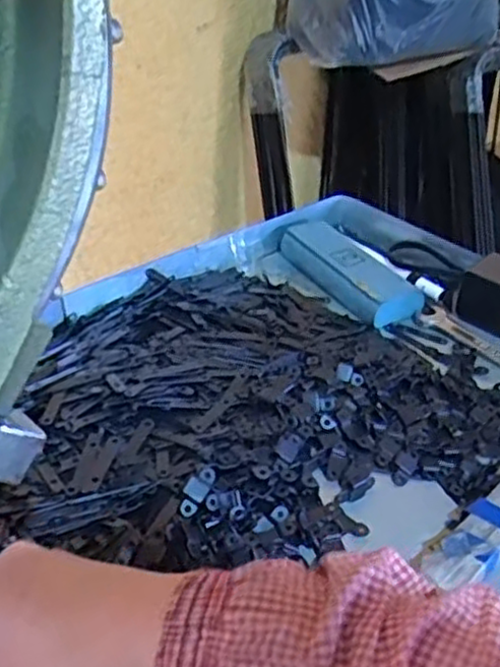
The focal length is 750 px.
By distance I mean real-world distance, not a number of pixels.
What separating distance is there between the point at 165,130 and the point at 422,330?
0.997 metres

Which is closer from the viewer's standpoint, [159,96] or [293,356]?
[293,356]

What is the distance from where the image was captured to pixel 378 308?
0.662 m

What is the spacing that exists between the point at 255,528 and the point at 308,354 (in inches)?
7.83

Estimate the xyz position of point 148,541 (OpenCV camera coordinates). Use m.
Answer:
(-0.060, 0.124, 0.444)

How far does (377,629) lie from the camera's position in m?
0.295

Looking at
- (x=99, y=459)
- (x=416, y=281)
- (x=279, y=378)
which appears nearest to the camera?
(x=99, y=459)

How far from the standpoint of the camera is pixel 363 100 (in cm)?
165.7

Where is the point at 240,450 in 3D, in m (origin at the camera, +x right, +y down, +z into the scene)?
(-0.006, 0.081, 0.510)

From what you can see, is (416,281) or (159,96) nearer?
(416,281)

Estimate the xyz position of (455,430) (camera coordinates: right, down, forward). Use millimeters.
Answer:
(157, 74, 551)

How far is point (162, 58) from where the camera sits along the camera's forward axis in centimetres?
145.7

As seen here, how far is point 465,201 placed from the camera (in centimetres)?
159.2

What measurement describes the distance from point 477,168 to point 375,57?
0.347m

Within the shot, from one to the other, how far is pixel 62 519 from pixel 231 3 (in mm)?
1274

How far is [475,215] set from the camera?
1.594 meters

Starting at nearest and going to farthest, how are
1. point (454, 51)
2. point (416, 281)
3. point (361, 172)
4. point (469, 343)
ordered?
point (469, 343) → point (416, 281) → point (454, 51) → point (361, 172)

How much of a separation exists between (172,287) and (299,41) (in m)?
0.933

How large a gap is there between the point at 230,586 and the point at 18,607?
0.296 feet

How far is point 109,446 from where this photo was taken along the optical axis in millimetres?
507

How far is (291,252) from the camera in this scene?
0.754 metres

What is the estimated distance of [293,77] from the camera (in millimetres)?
1674

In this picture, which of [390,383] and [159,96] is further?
[159,96]
